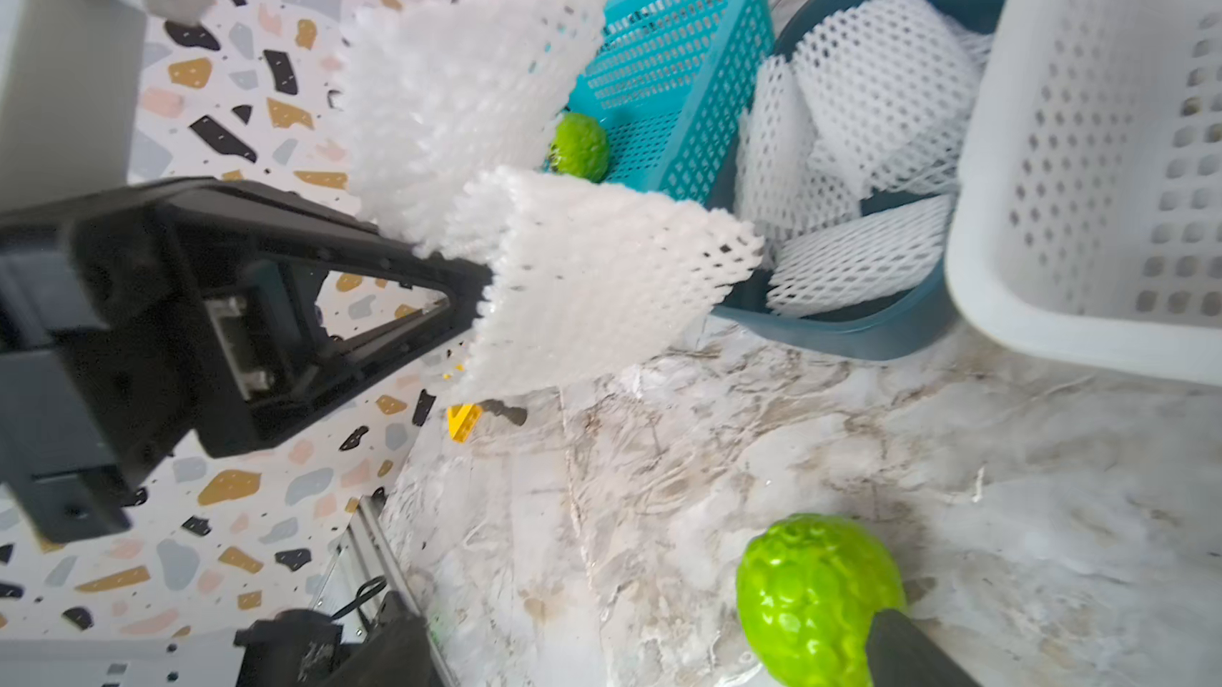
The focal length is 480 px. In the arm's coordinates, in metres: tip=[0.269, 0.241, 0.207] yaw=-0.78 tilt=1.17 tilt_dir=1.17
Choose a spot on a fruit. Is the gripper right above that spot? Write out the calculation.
Fruit: pixel (819, 575)
Where the gripper would land: (924, 669)
Error right in the picture ≈ -0.015 m
Error up in the picture ≈ 0.029 m
Picture right, in the arm's axes = (cos(yaw), sin(yaw)) = (cos(-0.78), sin(-0.78)) = (0.711, -0.703)
Picture up, in the arm's axes = (-sin(yaw), cos(yaw)) = (0.703, 0.711)
Move = error right × picture right + error up × picture up = -0.015 × (0.711, -0.703) + 0.029 × (0.703, 0.711) = (0.010, 0.031) m
Target = tip + move = (0.269, 0.241) + (0.010, 0.031) = (0.279, 0.272) m
Distance to move = √(0.010² + 0.031²) = 0.033 m
Lined up (within 0.02 m)? 0.033 ≥ 0.02, so no
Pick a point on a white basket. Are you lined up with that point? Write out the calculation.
White basket: pixel (1147, 233)
Where the gripper would land: (924, 669)
Error right in the picture ≈ 0.139 m
Error up in the picture ≈ 0.156 m
Picture right, in the arm's axes = (cos(yaw), sin(yaw)) = (cos(-0.78), sin(-0.78)) = (0.711, -0.703)
Picture up, in the arm's axes = (-sin(yaw), cos(yaw)) = (0.703, 0.711)
Move = error right × picture right + error up × picture up = 0.139 × (0.711, -0.703) + 0.156 × (0.703, 0.711) = (0.208, 0.013) m
Target = tip + move = (0.269, 0.241) + (0.208, 0.013) = (0.477, 0.254) m
Distance to move = √(0.208² + 0.013²) = 0.208 m
Lined up (within 0.02 m)? 0.208 ≥ 0.02, so no
